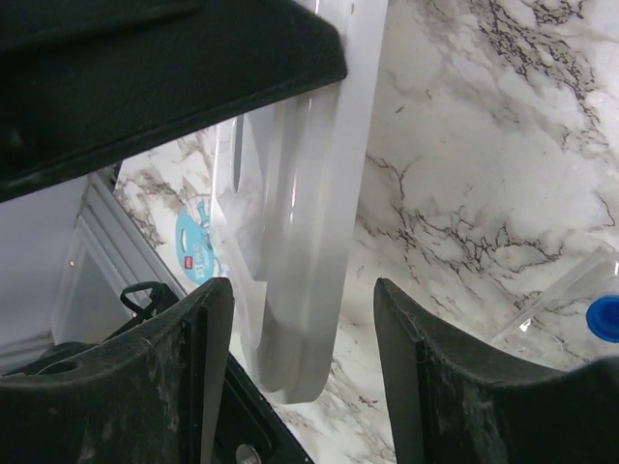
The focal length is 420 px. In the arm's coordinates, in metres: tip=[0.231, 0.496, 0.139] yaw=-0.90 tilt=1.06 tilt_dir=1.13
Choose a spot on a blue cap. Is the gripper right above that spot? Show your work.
Blue cap: at (611, 316)
Spot straight below the gripper: (301, 287)
Offset right in the image ≈ 0.088 m
Offset up in the image ≈ -0.006 m
Image right, in the arm's axes = (cos(yaw), sin(yaw)) = (cos(-0.90), sin(-0.90)) = (0.622, -0.783)
Image up, in the arm's axes = (-sin(yaw), cos(yaw)) = (0.783, 0.622)
Move = offset right × image right + offset up × image up = 0.088 × (0.622, -0.783) + (-0.006) × (0.783, 0.622) = (0.050, -0.073) m
Goal = tip + move = (0.231, 0.496) + (0.050, -0.073) = (0.281, 0.423) m
Distance to move = √(0.050² + (-0.073)²) = 0.088 m
Lined up (within 0.02 m)? 0.088 ≥ 0.02, so no
